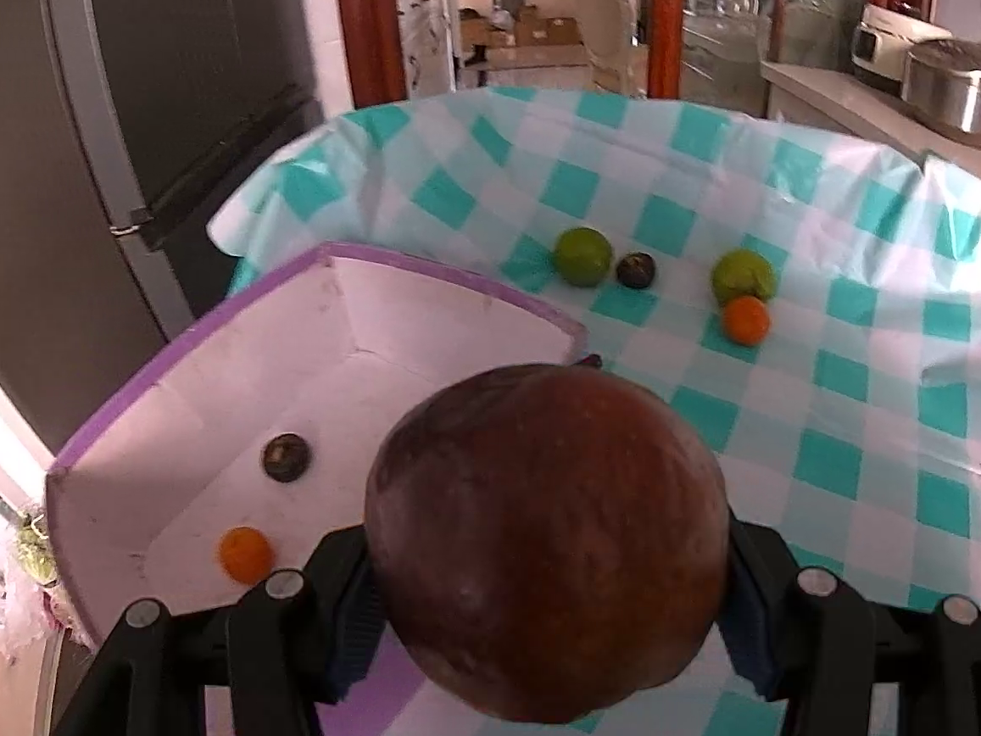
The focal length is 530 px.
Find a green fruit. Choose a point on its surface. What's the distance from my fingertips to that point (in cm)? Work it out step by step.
Where the fingertips would meet: pixel (553, 489), depth ≈ 13.1 cm
Green fruit: pixel (581, 253), depth ≈ 51.0 cm
Ahead = object depth − fingertip depth = 51.0 − 13.1 = 37.9 cm
Right of the fingertips ≈ 2.7 cm
Down from the fingertips ≈ -13.3 cm
Total distance = √(ahead² + right² + down²) = √(37.9² + 2.7² + (-13.3)²) = 40.3 cm
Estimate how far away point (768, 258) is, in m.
0.523
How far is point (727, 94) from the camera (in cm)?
134.8
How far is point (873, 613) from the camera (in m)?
0.065
